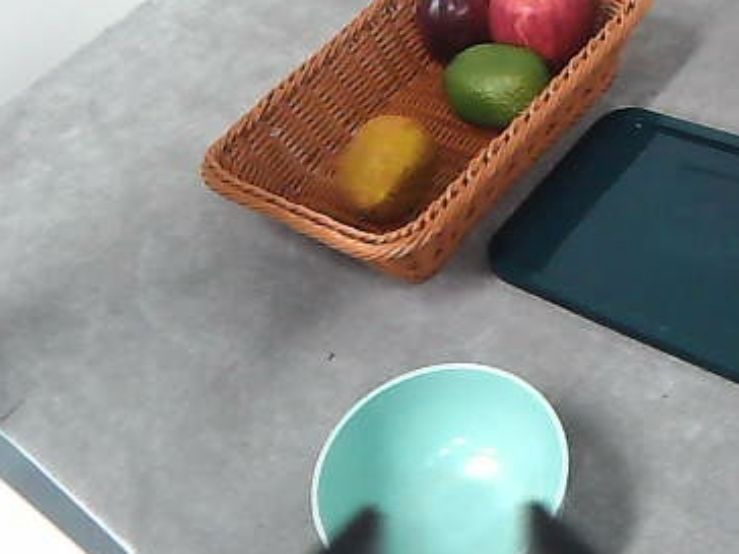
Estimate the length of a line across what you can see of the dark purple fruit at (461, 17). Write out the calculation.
Physical size ≈ 5.2 cm
Edge pixels: (416, 15), (487, 19)
Apparent size = √((487 − 416)² + (19 − 15)²) = 71 px
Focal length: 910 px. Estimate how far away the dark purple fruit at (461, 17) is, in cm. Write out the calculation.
Distance = focal length × physical size ÷ apparent size = 910 × 5.2 ÷ 71 = 66.6 cm
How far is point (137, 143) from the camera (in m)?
0.743
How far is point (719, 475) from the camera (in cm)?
44.1
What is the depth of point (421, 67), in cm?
69.3
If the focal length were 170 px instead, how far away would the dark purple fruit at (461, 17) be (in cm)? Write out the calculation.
Distance = focal length × physical size ÷ apparent size = 170 × 5.2 ÷ 71 = 12.5 cm
